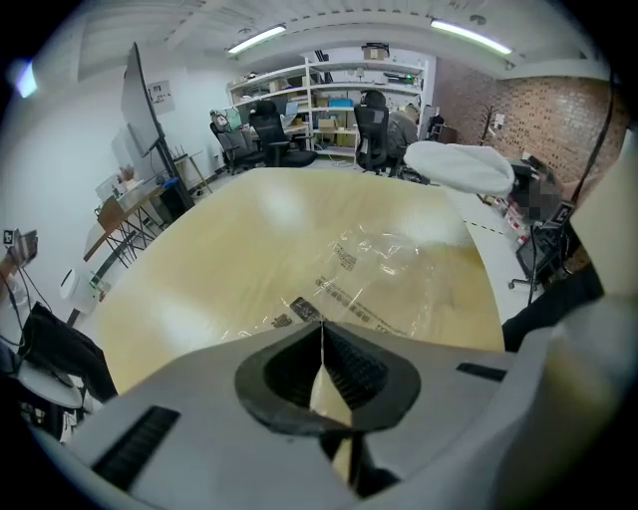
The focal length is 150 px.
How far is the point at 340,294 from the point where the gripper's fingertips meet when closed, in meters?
0.043

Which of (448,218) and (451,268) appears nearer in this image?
(451,268)

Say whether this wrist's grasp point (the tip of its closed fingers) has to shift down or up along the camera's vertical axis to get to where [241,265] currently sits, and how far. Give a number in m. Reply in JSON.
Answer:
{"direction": "up", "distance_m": 0.034}

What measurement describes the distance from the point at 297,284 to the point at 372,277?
0.084m

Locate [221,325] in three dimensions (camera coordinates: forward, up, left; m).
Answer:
(0.129, -0.077, 0.100)

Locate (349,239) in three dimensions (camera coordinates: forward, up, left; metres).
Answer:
(0.206, 0.015, -0.042)

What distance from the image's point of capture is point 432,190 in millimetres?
319

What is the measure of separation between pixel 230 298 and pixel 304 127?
3046 mm

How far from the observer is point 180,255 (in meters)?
0.201

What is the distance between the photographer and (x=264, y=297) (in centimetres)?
15.1

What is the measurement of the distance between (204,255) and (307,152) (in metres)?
1.953

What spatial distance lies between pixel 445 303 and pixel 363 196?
0.777 feet

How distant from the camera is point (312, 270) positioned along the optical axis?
173mm

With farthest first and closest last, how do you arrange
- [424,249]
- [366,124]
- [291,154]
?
1. [291,154]
2. [366,124]
3. [424,249]

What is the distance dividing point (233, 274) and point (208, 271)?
0.043 m

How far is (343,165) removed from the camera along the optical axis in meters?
2.528

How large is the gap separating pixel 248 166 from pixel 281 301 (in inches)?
90.29

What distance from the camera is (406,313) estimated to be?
130 mm

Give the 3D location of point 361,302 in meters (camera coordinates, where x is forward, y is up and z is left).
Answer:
(0.142, -0.052, -0.042)

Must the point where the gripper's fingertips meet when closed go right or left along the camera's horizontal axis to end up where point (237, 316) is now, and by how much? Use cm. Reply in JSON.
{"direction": "left", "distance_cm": 9.2}

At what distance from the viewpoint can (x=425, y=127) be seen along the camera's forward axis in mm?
4380

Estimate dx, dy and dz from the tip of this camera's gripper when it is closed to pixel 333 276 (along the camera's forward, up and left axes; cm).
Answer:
(5.6, 2.4, -0.8)

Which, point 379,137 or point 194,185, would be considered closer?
point 379,137

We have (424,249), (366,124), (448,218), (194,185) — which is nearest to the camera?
(424,249)

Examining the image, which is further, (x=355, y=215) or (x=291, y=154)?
(x=291, y=154)

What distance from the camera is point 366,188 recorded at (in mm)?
318

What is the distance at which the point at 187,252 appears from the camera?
204 millimetres
